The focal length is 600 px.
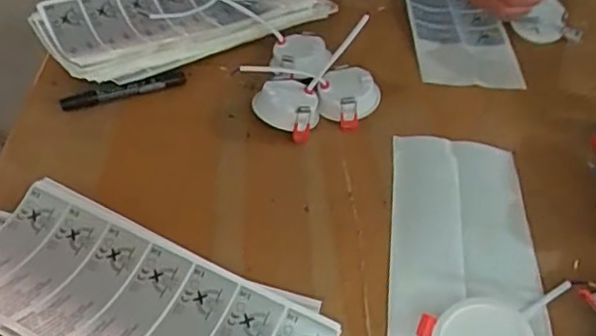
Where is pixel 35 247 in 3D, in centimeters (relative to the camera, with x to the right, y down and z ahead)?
(-22.1, 6.7, 50.7)

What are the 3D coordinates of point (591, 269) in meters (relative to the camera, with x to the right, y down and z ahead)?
(0.259, 0.089, 0.531)

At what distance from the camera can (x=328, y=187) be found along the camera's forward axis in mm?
575

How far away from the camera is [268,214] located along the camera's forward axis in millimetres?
561

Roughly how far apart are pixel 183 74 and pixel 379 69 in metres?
0.218

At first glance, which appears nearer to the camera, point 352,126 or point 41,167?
point 41,167

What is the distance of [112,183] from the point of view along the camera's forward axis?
57.6 centimetres

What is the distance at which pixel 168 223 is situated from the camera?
55.4cm

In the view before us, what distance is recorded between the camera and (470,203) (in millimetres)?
571

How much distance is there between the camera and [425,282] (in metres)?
0.504

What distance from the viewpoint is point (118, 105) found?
2.109 feet

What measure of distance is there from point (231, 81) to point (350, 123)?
0.449 feet

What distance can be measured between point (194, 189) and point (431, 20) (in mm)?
407

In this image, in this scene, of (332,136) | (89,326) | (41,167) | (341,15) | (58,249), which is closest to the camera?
(89,326)

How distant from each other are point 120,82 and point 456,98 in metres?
0.367

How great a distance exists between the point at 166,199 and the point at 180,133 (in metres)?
0.082

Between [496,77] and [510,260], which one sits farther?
[496,77]

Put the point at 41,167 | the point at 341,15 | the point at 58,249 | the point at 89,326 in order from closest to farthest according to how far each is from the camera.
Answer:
the point at 89,326 < the point at 58,249 < the point at 41,167 < the point at 341,15

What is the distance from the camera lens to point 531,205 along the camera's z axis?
0.566 m

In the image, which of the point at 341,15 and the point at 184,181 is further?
the point at 341,15

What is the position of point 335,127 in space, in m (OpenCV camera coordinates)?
(0.040, -0.043, 0.642)

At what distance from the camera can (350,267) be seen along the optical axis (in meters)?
0.519

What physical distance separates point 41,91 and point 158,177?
0.600ft
